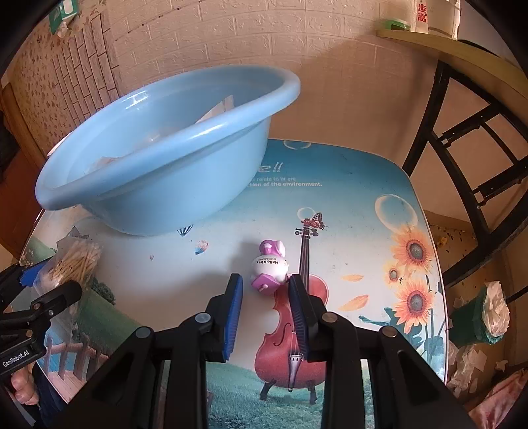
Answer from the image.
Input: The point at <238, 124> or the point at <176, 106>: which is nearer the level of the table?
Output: the point at <176, 106>
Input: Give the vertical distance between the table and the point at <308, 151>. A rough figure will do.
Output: 0.00 m
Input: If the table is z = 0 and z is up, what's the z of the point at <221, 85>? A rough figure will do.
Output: 0.07 m
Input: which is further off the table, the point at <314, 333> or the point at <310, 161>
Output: the point at <314, 333>
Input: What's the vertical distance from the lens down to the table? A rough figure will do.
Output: 0.13 m
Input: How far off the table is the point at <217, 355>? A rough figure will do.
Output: 0.05 m
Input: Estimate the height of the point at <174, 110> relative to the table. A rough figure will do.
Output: 0.05 m
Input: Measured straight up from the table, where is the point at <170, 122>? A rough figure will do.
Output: 0.03 m
